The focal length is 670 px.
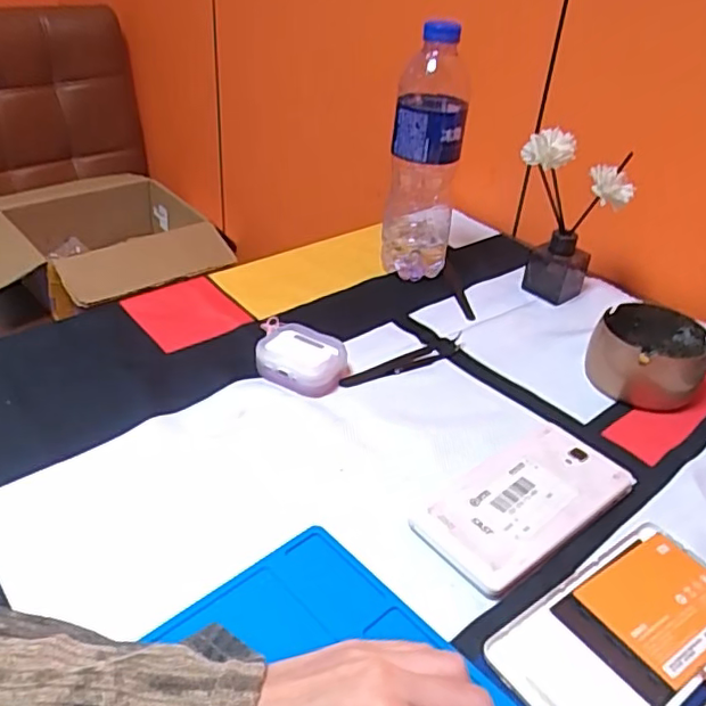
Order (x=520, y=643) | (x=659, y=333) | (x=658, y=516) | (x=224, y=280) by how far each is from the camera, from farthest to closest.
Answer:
(x=224, y=280), (x=659, y=333), (x=658, y=516), (x=520, y=643)

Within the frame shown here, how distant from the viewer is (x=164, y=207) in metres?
1.294

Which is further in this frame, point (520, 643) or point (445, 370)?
point (445, 370)

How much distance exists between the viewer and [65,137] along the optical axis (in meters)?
1.276

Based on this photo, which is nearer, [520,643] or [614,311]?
[520,643]

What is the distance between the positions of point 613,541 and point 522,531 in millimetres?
58

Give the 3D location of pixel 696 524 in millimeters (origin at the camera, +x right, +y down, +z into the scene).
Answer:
(216, 108, 418)

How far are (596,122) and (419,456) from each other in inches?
18.37

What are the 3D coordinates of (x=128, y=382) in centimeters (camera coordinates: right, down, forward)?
(-16.9, 2.2, 50.0)

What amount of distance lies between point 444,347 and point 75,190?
0.994m

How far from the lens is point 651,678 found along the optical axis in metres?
0.333

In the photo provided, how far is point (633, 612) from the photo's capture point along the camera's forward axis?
1.175ft

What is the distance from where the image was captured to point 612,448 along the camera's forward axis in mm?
474

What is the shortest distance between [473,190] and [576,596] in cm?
49.3

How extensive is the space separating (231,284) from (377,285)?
0.142m

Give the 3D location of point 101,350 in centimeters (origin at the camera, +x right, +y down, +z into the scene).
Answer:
(-19.9, -0.2, 52.6)

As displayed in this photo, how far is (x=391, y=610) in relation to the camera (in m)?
0.353

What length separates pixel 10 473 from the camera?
0.408m

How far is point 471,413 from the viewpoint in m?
0.494

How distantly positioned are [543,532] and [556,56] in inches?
19.71

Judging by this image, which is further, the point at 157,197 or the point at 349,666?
the point at 157,197

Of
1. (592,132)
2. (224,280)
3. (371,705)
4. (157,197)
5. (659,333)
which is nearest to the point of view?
(371,705)

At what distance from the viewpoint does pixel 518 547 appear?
382 millimetres
